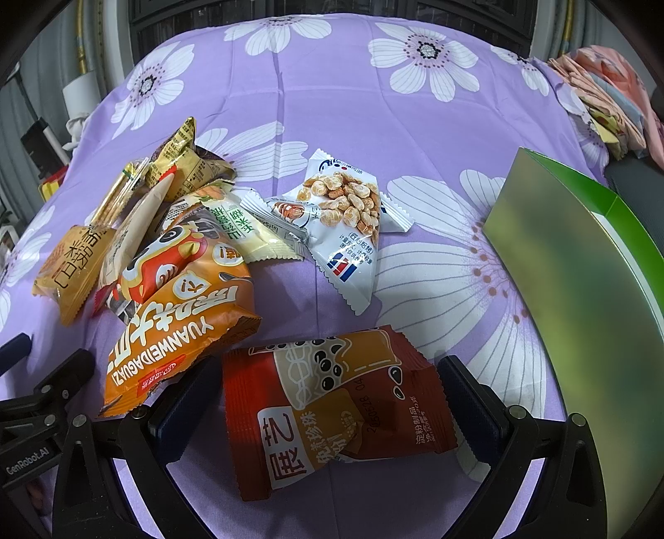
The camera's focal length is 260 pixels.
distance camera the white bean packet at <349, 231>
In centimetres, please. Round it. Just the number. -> 11
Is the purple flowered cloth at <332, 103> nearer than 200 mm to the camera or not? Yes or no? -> no
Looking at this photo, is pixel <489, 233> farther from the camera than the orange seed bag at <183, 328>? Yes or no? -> yes
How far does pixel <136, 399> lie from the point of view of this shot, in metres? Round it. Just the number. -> 0.06
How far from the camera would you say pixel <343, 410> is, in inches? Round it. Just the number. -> 3
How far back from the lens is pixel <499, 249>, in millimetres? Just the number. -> 144
